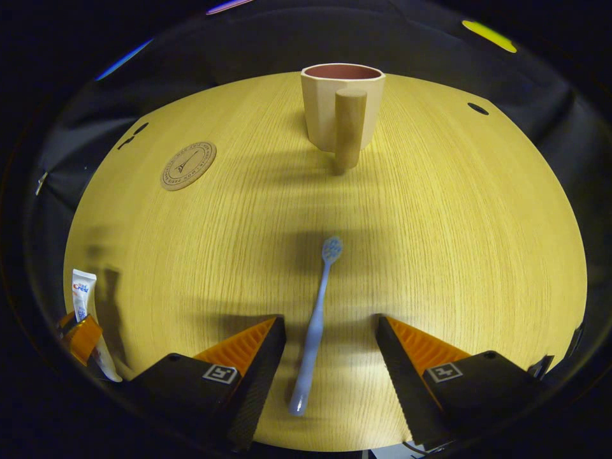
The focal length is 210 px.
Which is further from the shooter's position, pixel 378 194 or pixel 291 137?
pixel 291 137

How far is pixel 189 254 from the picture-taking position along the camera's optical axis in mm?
178

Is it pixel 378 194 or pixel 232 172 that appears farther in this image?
pixel 232 172

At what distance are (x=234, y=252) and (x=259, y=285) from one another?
4.1 cm

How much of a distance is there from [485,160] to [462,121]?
109 mm

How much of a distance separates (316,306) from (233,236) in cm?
10.1

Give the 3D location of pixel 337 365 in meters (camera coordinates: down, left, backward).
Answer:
(0.120, -0.021, -0.125)

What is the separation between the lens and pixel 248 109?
0.271 m

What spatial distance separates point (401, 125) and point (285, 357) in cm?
32.4

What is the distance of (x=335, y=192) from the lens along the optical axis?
187 millimetres

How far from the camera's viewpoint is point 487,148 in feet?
0.648

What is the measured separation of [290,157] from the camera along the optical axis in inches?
8.34

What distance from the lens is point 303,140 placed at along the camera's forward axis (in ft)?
0.728

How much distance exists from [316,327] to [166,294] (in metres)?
0.154

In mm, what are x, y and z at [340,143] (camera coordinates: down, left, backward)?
(-78, -26, -150)

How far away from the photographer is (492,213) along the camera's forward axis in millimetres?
157

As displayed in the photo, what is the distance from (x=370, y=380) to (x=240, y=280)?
14.5 centimetres

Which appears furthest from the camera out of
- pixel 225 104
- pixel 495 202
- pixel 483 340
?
pixel 225 104

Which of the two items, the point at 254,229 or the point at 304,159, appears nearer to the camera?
the point at 254,229

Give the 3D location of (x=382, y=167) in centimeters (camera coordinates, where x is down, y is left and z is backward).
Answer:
(-7.4, -7.8, -19.4)

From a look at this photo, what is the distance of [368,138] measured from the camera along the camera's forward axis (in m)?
0.198

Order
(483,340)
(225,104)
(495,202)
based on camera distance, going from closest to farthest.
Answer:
(483,340), (495,202), (225,104)

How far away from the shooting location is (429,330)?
12.5cm
